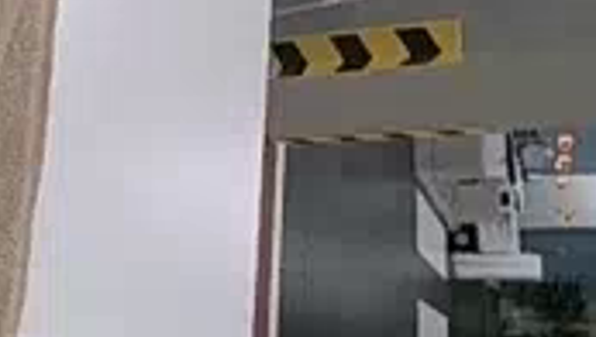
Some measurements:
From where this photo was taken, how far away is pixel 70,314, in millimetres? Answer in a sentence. Measured from the camera, pixel 70,314 is 312 millimetres away.
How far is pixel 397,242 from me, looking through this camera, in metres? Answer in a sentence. Seen from the camera, pixel 397,242 lies at a depth of 5.937 metres.
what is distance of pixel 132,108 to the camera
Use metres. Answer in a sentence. Pixel 132,108 lies at roughly 0.367 metres from the camera.
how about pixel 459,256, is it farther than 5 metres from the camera Yep.
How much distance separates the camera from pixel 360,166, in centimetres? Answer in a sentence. In camera coordinates, pixel 360,166 has a depth of 481.0 centimetres.
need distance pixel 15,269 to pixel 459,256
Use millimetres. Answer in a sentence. Measured point to point, pixel 15,269 and pixel 459,256 are 9071 millimetres apart.
